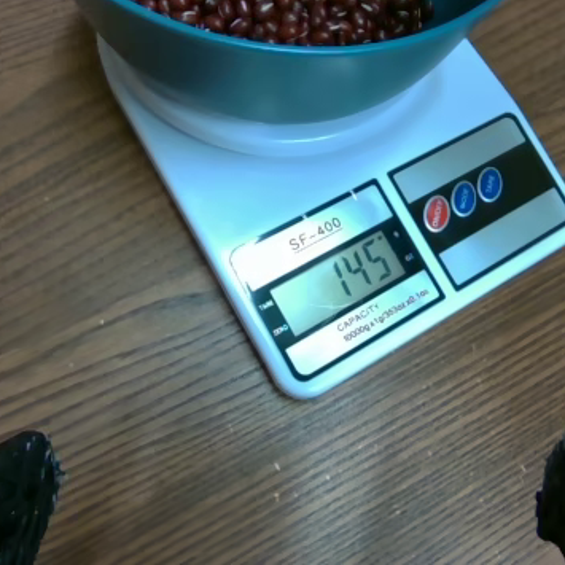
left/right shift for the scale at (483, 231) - 7.2cm right
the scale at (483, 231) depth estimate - 21.4cm
